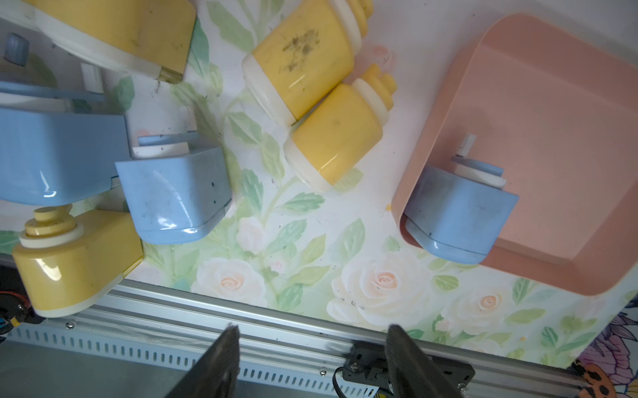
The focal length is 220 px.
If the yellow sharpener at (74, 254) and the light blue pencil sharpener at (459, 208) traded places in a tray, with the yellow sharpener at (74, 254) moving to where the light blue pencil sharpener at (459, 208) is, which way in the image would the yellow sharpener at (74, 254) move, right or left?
Right.

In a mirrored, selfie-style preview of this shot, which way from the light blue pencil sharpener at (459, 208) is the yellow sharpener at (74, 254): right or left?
Right.

